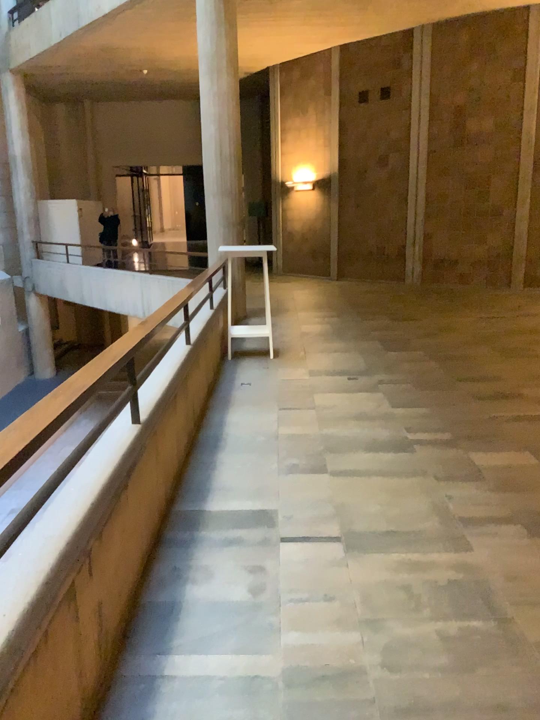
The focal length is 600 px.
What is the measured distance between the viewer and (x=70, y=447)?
202 cm

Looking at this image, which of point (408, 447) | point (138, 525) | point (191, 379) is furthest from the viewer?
point (191, 379)

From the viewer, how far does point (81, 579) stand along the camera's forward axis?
1877 millimetres

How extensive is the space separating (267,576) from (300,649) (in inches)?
18.3

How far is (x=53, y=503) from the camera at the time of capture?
2150mm

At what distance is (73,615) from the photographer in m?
1.77

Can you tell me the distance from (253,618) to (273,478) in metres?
1.26

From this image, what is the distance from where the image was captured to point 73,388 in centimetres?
211

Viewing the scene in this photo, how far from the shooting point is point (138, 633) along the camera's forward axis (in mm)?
2254

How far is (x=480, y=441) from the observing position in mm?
4023

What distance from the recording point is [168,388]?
3.55 meters

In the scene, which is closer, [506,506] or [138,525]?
[138,525]

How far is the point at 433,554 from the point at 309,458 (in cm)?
121

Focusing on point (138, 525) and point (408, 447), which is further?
point (408, 447)

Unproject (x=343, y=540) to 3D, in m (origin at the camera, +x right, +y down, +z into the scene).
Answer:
(0.36, 0.90, 2.87)

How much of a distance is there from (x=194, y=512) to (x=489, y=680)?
5.44 ft

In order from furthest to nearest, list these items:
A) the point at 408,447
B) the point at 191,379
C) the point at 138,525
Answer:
1. the point at 191,379
2. the point at 408,447
3. the point at 138,525

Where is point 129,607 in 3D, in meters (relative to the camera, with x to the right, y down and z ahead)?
(-0.55, 1.01, 2.37)

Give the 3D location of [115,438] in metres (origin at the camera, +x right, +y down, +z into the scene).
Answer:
(-0.67, 0.38, 2.61)

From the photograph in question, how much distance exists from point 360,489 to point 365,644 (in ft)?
4.06

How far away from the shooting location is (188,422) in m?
4.05

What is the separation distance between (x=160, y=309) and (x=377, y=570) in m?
1.82
